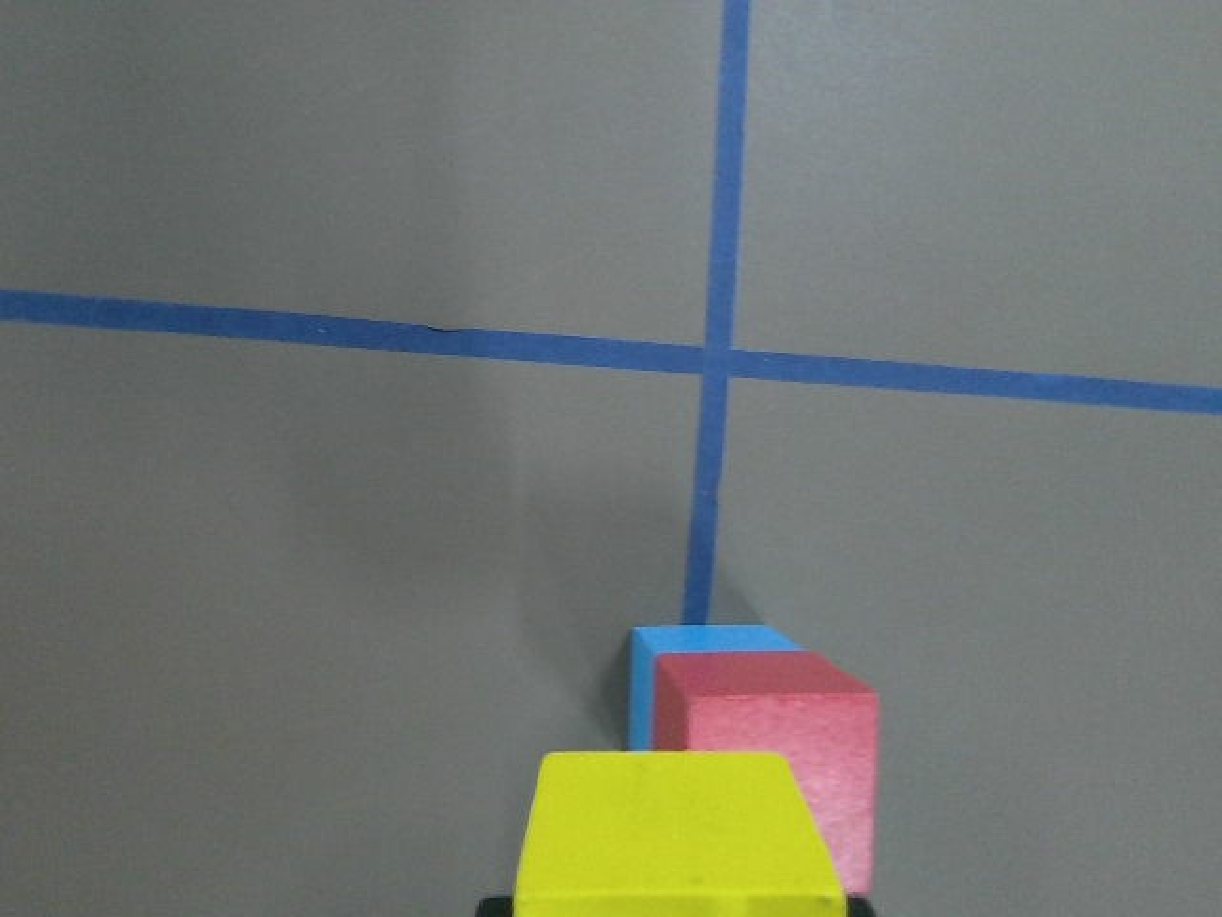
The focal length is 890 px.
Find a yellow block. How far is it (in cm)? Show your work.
Location: (634, 831)
Edges: (526, 833), (818, 833)
Size in pixels = 818 - 526 = 292 px
Physical size: about 5.0 cm
Depth = focal length * physical size / size in pixels = 890 * 5.0 / 292 = 15.2 cm
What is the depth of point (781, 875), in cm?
14.1
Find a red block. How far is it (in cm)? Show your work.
Location: (795, 705)
Edges: (679, 653), (875, 802)
Size in pixels = sqrt((875 - 679)^2 + (802 - 653)^2) = 246 px
Physical size: about 6.8 cm
Depth = focal length * physical size / size in pixels = 890 * 6.8 / 246 = 24.6 cm
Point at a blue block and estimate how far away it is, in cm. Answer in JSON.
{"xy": [676, 639], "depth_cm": 29.7}
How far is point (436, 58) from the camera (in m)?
0.304
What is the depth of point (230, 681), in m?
0.300
